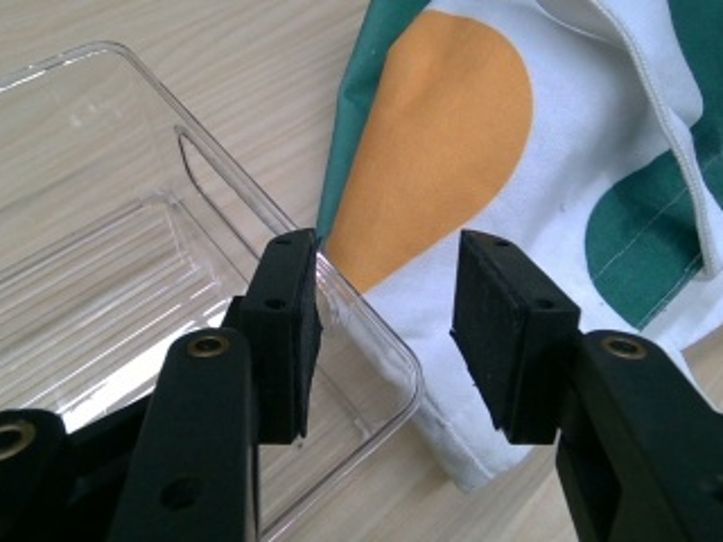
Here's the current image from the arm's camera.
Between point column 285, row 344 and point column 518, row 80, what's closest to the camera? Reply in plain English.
Looks like point column 285, row 344.
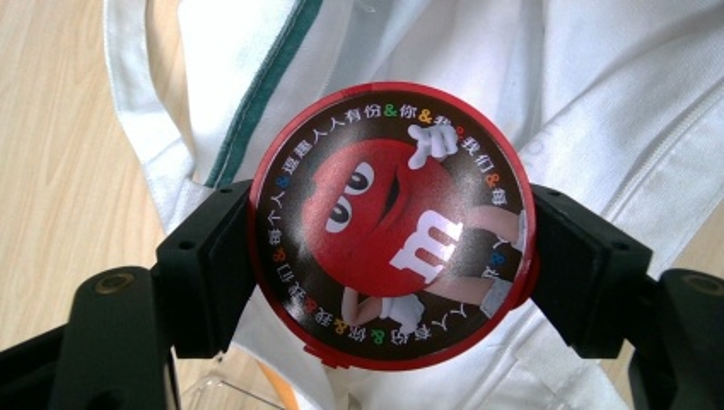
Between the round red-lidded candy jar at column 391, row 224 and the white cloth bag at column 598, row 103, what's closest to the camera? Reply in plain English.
Looks like the round red-lidded candy jar.
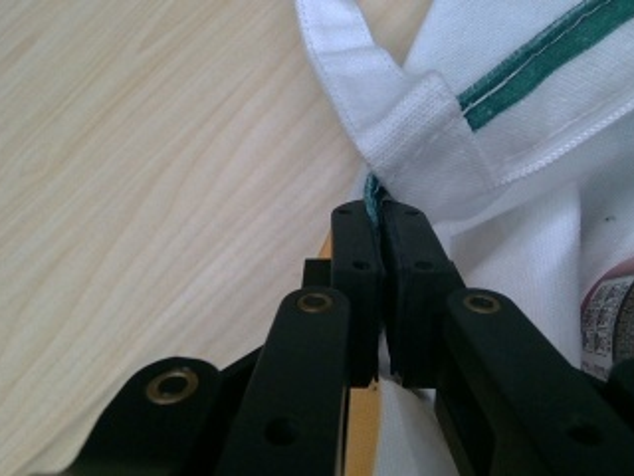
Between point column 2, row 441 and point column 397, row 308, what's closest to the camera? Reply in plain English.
Looks like point column 397, row 308.
